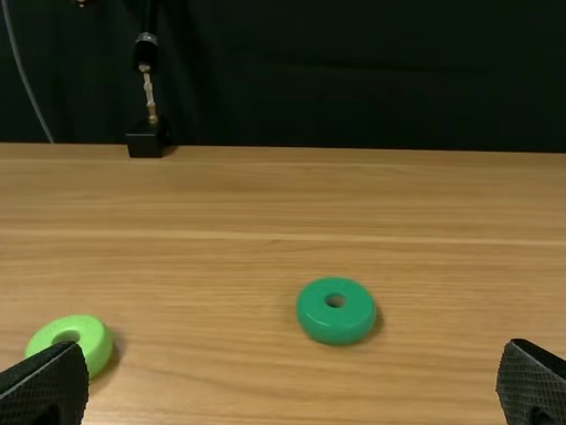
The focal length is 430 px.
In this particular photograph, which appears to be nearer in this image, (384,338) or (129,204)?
(384,338)

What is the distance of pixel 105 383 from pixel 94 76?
0.56m

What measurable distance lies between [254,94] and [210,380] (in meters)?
0.52

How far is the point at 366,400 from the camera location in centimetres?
26.8

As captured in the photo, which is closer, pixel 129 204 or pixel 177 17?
pixel 129 204

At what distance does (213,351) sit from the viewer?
0.993 ft

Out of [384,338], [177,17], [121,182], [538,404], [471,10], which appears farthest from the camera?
[177,17]

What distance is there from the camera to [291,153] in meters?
0.60

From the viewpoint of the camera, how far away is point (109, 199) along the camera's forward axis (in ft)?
1.62

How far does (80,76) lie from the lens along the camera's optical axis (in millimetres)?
696

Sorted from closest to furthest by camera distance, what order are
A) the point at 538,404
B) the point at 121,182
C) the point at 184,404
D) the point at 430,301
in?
the point at 538,404 < the point at 184,404 < the point at 430,301 < the point at 121,182

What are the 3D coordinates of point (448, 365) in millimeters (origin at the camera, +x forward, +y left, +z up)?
(289, -112, -104)

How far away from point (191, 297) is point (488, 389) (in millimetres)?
225

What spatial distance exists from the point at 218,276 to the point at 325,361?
126mm

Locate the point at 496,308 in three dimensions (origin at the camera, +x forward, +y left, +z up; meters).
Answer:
(0.336, -0.169, -0.076)

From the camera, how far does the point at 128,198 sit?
1.621 ft

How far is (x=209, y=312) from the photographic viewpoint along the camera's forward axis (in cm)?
33.6

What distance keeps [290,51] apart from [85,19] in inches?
12.40

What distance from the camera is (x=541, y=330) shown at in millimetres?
315

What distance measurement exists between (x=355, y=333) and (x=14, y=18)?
0.70 metres

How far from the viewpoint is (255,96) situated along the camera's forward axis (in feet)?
2.32

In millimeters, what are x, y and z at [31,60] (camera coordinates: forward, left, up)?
(689, 406, 246)

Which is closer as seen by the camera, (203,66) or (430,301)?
(430,301)
